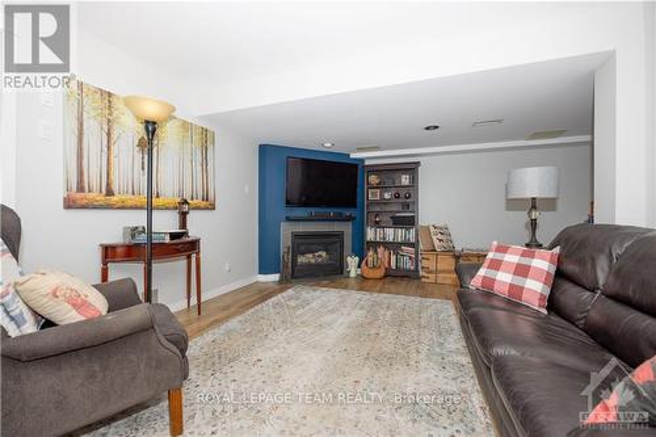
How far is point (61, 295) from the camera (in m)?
1.062
